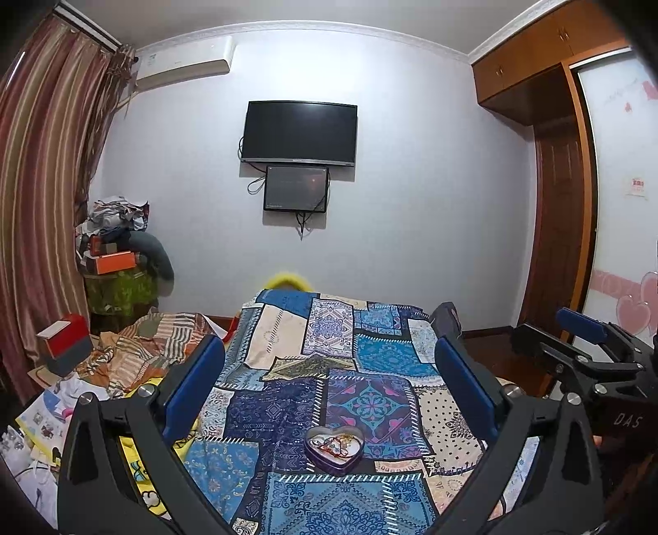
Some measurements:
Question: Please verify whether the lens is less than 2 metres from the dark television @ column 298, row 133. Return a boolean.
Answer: True

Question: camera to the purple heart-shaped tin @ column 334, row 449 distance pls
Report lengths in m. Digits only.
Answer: 0.32

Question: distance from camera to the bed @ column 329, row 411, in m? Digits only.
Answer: 0.44

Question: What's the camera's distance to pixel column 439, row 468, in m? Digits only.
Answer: 0.29

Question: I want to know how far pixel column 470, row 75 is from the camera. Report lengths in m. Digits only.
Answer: 1.48

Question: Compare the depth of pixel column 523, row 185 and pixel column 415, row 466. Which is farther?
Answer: pixel column 523, row 185

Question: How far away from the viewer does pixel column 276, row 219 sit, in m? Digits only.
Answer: 1.61

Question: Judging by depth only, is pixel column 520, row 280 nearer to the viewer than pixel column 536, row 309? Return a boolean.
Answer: False

